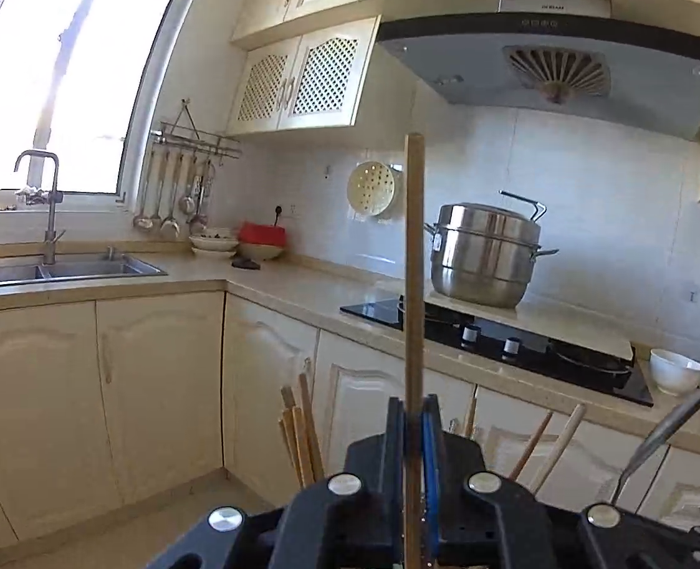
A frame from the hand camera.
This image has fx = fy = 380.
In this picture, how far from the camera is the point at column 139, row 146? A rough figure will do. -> ~1.36 m
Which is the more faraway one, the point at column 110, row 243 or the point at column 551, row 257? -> The point at column 110, row 243
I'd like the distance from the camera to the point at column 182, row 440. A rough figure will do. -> ~1.12 m
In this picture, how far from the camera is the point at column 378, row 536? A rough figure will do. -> ~0.06 m
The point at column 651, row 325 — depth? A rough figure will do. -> ~0.90 m
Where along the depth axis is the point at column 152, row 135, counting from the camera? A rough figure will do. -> ~1.34 m
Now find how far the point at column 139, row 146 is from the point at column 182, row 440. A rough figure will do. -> ~1.15 m
